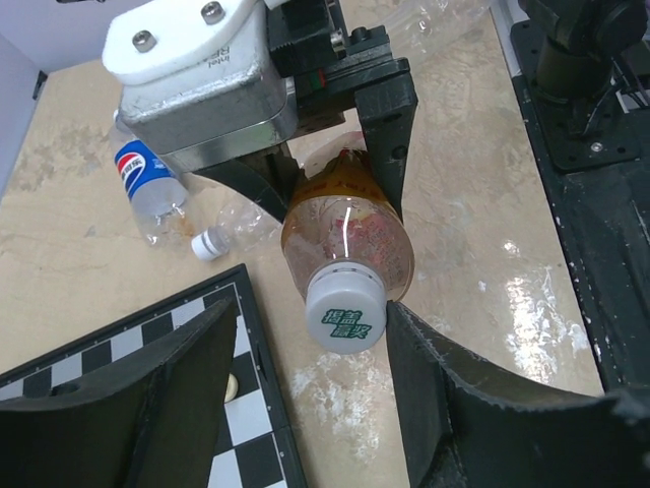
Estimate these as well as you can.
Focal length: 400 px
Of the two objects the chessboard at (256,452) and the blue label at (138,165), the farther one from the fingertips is the blue label.
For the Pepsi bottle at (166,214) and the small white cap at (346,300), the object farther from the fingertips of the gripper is the Pepsi bottle.
